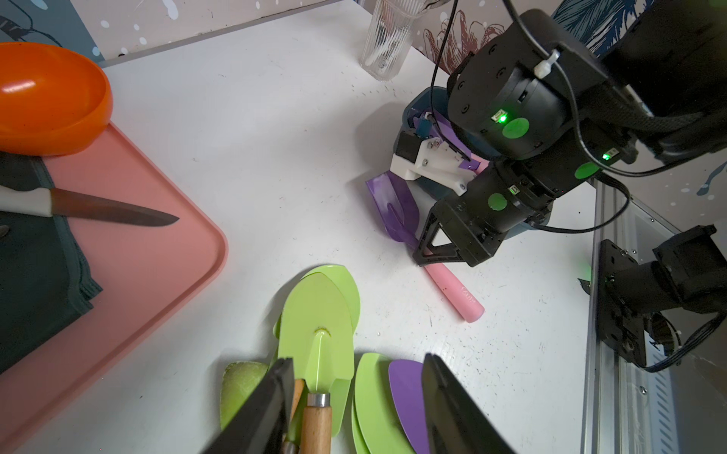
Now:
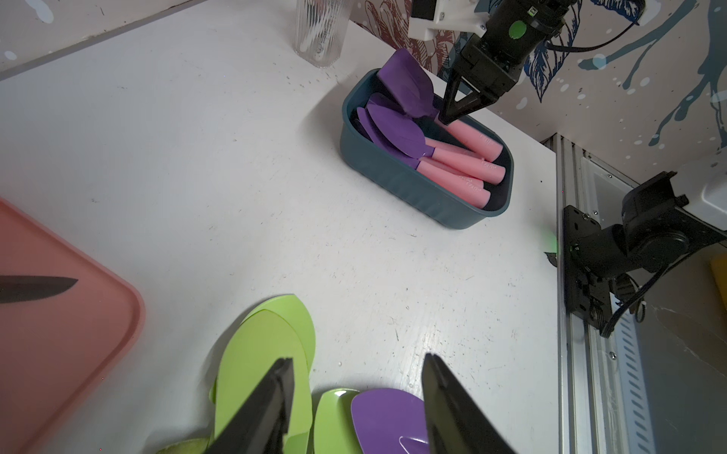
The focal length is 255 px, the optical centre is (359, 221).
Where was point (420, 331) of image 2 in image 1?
[452, 323]
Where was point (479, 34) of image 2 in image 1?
moved
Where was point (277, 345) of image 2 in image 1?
[327, 304]
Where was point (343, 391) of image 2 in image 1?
[381, 356]
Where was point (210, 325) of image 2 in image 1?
[275, 276]
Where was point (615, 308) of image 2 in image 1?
[649, 347]
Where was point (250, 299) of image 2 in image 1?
[308, 262]
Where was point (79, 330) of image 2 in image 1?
[177, 257]
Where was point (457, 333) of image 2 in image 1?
[487, 332]
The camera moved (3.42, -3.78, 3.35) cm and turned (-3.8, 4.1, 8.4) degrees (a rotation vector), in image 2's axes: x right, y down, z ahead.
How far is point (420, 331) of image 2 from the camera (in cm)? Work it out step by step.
Match in image 1: (452, 323)
Lens distortion: small
Corrected for the turn = (452, 323) rotated by (3.8, -4.1, -8.4) degrees = (442, 289)
Shift in y = 289 - 331 = -42 px
Pixels from centre = 289 - 221 = 68 px
Depth = (focal length * move down - pixels from centre * move ahead) / shift = (255 * (-3.78) - 68 * 3.35) / (-42) = (-963.9 - 227.8) / (-42) = -1191.7 / (-42) = 28.4 cm
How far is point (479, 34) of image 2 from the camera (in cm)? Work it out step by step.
Match in image 1: it moved, so can't triangulate
Estimated depth ≈ 27.5 cm
